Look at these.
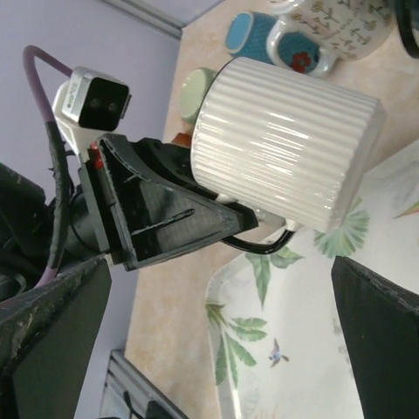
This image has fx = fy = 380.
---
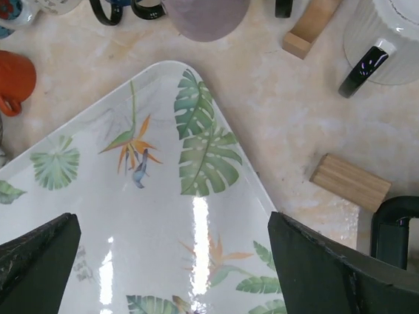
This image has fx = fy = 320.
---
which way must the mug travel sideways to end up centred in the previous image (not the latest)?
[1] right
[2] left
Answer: 2
